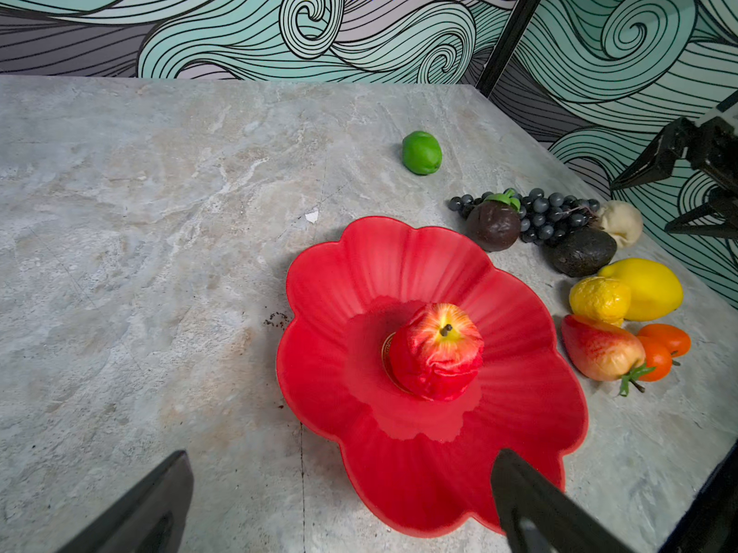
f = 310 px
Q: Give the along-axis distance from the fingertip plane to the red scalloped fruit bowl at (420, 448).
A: I'd say 0.101 m.
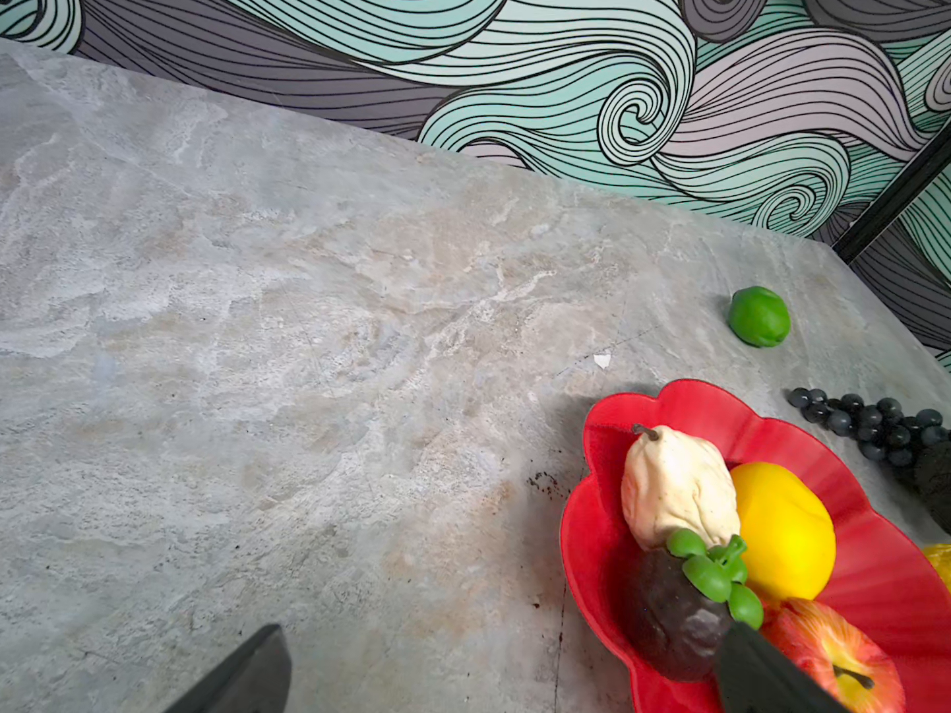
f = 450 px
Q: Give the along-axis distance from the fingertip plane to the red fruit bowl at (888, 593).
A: I'd say 0.134 m.
